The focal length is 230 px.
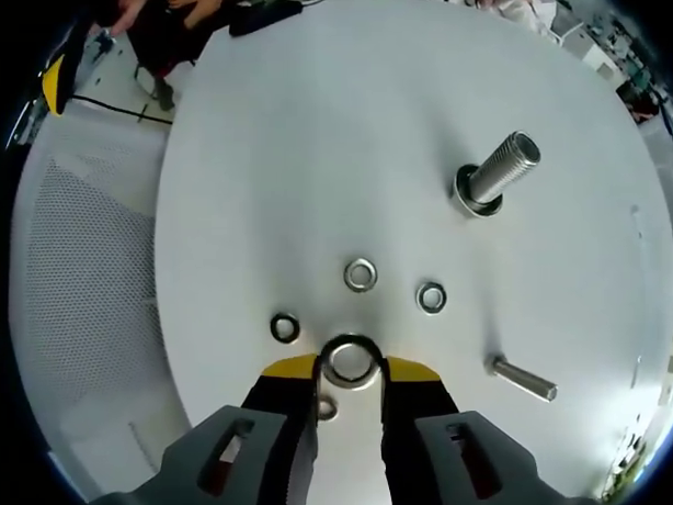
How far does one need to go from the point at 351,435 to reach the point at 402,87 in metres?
0.256

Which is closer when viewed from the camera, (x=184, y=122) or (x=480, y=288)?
(x=480, y=288)

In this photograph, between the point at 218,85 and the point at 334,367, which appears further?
the point at 218,85

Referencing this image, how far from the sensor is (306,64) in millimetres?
164

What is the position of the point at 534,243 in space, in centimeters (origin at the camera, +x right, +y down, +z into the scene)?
(13.9, -0.8, 12.1)

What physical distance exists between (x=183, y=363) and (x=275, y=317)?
9.0 centimetres

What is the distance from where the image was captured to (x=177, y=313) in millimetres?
138

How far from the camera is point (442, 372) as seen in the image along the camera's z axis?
4.54 inches

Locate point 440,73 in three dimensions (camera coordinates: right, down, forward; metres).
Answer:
(0.093, -0.166, 0.151)

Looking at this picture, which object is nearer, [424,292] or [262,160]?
[424,292]

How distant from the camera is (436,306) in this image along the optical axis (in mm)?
122

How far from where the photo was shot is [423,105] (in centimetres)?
14.5

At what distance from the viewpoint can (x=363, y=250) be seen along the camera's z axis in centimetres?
13.2

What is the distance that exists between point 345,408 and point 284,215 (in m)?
0.124

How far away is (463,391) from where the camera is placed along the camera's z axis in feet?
0.365

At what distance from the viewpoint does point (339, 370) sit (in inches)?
4.78

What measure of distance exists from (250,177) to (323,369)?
131mm
